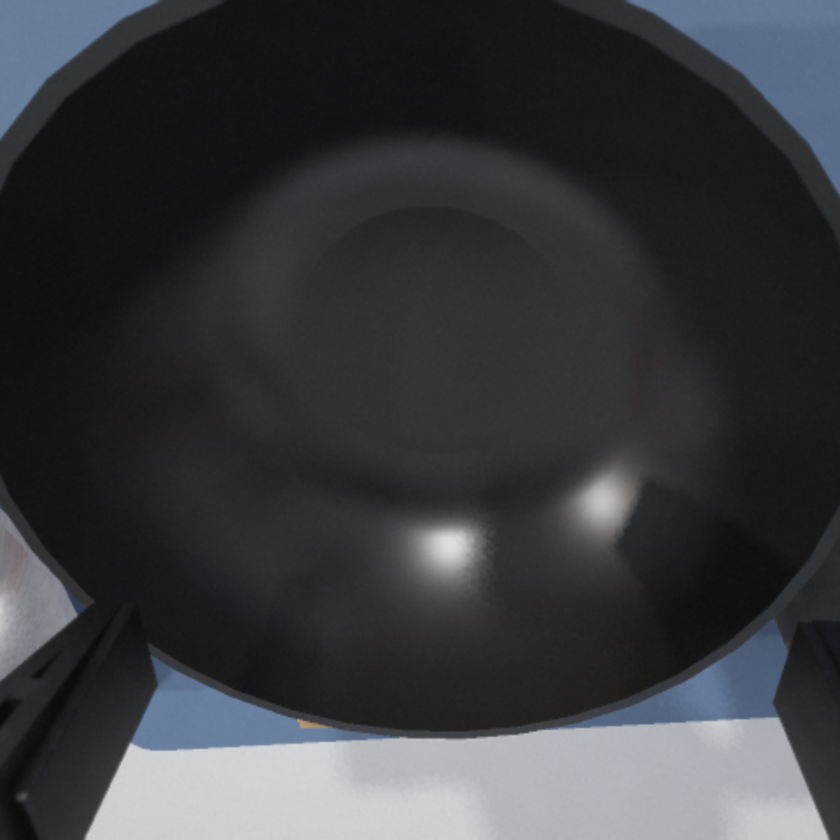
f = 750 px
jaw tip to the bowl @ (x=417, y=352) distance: 8.3 cm
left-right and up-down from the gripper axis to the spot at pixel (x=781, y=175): right: 4.6 cm; up: 6.7 cm
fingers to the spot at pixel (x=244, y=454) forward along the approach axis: 7.3 cm
